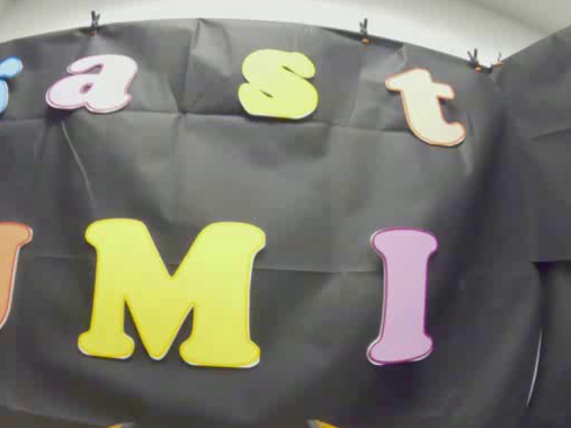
depth of the spot at 130,139:
72.4 cm
the spot at 145,340 distance to camera:
56.1 cm
camera range to the spot at 401,23:
116.0 cm
larger camera distance the spot at 189,375 or the spot at 267,29:
the spot at 267,29
the spot at 466,243 camera distance:
75.5 cm
the spot at 324,244 camera distance:
70.1 cm
